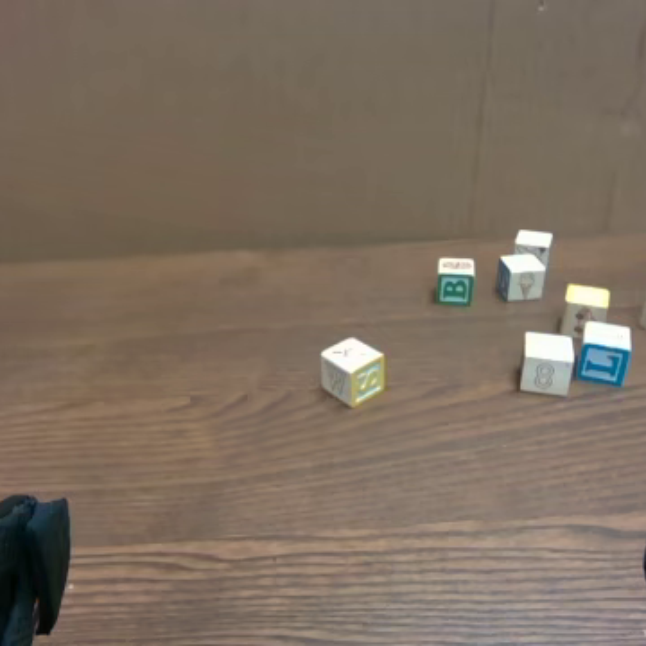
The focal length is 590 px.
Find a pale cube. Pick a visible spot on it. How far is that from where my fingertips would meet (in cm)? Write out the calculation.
Where the fingertips would meet: at (330, 530), depth ~ 9.5 cm
Pale cube: at (352, 359), depth ~ 37.9 cm
Ahead = object depth - fingertip depth = 37.9 - 9.5 = 28.4 cm
Right of the fingertips ~ 1.1 cm
Down from the fingertips ~ -1.1 cm
Total distance = sqrt(ahead**2 + right**2 + down**2) = sqrt(28.4**2 + 1.1**2 + (-1.1)**2) = 28.4 cm
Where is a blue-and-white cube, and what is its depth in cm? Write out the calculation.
Position in the image: (607, 340)
Opposite edges: (600, 383), (610, 323)
Size in the image = sqrt((610 - 600)**2 + (383 - 323)**2) = 61 px
Actual size ~ 4.1 cm
Depth = focal length * actual size / size in the image = 590 * 4.1 / 61 = 39.7 cm
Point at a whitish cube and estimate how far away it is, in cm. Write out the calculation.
Position in the image: (519, 270)
Opposite edges: (497, 278), (544, 278)
Size in the image = 544 - 497 = 47 px
Actual size ~ 3.8 cm
Depth = focal length * actual size / size in the image = 590 * 3.8 / 47 = 47.7 cm
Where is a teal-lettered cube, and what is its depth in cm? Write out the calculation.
Position in the image: (454, 268)
Opposite edges: (454, 303), (457, 258)
Size in the image = sqrt((457 - 454)**2 + (303 - 258)**2) = 45 px
Actual size ~ 3.8 cm
Depth = focal length * actual size / size in the image = 590 * 3.8 / 45 = 49.8 cm
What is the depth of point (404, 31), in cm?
51.9
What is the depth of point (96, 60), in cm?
53.1
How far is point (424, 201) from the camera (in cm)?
60.2
